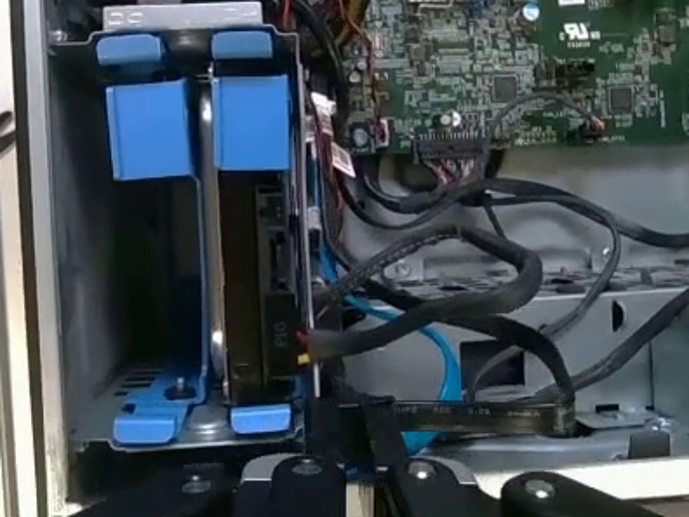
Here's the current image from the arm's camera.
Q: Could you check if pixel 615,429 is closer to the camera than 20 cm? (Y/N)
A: N.
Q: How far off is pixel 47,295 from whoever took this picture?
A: 17.6 cm.
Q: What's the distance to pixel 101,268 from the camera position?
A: 23.1 cm.
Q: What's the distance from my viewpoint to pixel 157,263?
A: 31.2 cm.
